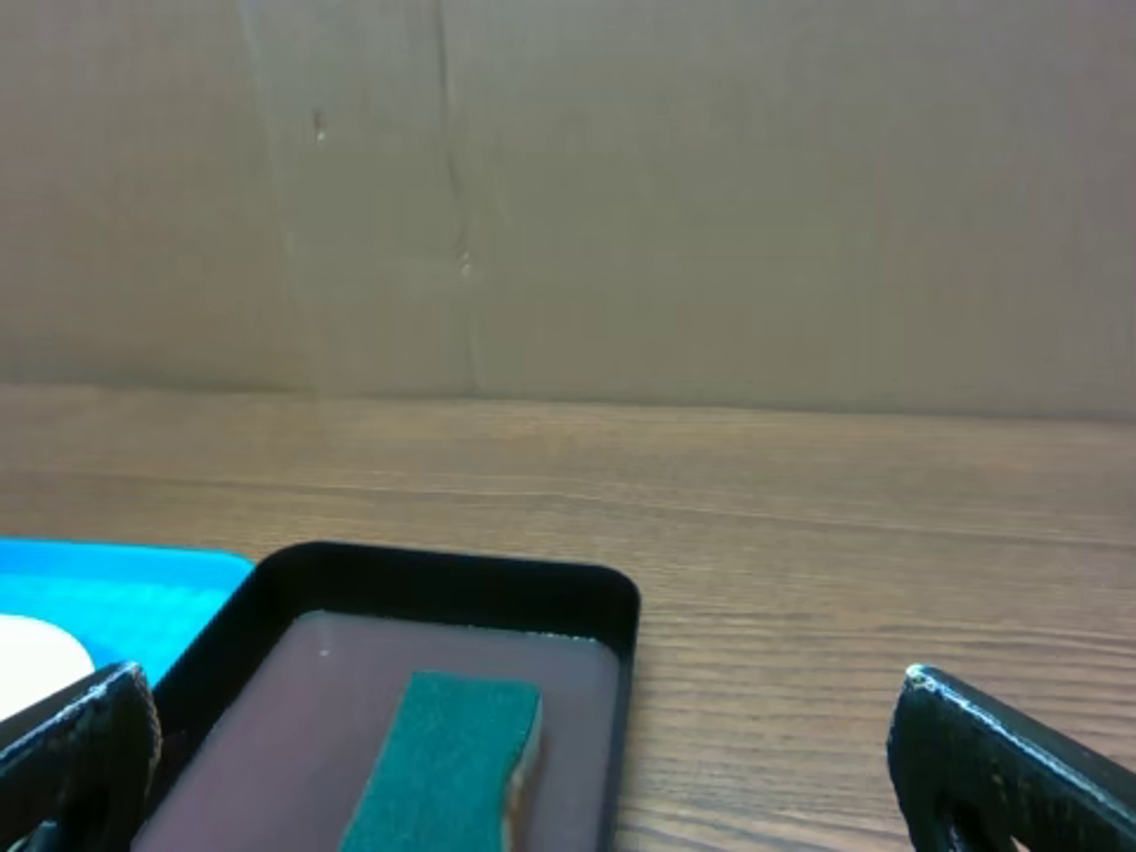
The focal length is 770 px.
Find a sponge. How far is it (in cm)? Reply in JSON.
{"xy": [439, 803], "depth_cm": 25.7}
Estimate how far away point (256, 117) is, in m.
0.584
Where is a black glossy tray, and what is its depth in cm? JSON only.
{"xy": [344, 616], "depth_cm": 39.2}
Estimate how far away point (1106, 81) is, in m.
0.465
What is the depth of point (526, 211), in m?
0.577
